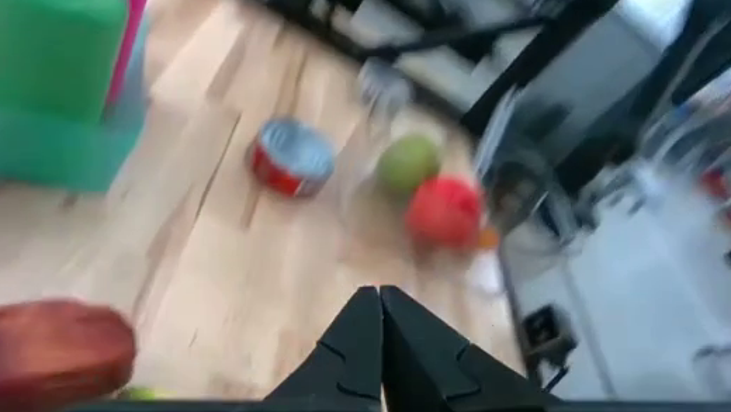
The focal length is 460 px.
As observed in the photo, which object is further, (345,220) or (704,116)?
(704,116)

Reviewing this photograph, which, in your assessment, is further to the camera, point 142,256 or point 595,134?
point 595,134

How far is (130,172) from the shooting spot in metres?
0.350

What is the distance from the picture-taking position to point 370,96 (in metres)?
0.678

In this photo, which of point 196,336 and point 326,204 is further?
point 326,204

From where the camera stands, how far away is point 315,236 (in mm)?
424

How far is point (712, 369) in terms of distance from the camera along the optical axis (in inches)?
117.73

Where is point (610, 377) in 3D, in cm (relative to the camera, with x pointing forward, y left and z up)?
(228.4, -121.2, -85.2)

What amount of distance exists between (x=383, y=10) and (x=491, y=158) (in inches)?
19.90

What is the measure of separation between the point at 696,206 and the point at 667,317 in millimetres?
2667

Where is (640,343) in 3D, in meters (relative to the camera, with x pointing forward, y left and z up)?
(2.688, -1.589, -0.801)

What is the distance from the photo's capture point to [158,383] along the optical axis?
260mm

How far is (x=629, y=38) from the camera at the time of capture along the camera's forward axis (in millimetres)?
1828

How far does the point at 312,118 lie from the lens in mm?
564

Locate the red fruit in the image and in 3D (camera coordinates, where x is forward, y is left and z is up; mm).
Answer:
(33, 363), at (181, 141, -67)

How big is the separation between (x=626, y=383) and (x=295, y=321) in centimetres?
253.8

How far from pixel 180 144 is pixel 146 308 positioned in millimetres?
171

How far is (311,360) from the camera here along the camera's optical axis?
0.068 m
